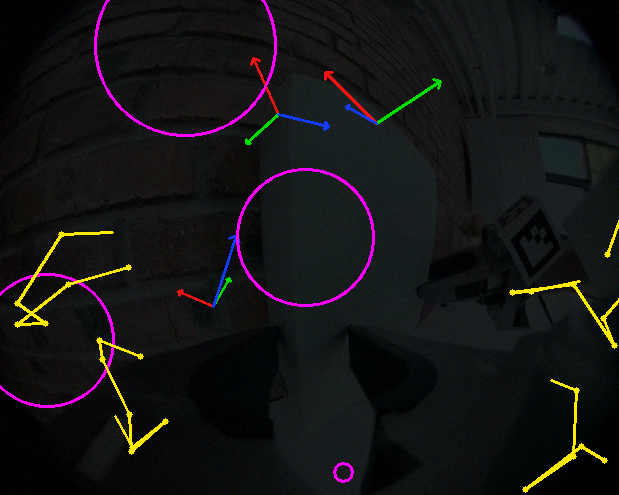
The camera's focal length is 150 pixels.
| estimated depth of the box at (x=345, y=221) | 8 cm |
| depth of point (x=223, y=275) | 11 cm |
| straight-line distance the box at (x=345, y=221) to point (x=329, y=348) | 8 cm |
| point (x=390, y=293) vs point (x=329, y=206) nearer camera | point (x=329, y=206) |
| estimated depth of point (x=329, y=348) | 9 cm |
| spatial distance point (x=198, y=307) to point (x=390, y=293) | 16 cm |
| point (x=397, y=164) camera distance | 10 cm |
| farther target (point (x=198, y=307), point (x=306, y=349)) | point (x=198, y=307) |
